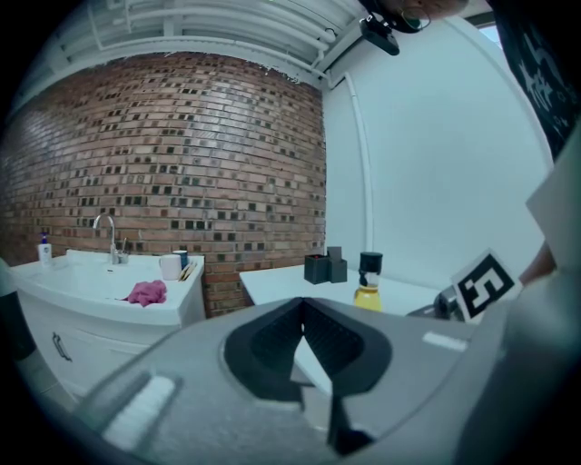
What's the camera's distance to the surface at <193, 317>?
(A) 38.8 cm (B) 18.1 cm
(A) 38.8 cm
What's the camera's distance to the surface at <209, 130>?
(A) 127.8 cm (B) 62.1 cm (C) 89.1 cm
(B) 62.1 cm
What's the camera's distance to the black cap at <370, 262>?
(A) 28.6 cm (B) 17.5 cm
(B) 17.5 cm
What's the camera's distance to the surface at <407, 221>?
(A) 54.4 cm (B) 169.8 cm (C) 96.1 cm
(A) 54.4 cm
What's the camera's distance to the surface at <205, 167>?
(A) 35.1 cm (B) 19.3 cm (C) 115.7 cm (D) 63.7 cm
(D) 63.7 cm
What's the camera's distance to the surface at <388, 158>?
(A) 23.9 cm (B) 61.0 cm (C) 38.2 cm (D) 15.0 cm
(B) 61.0 cm
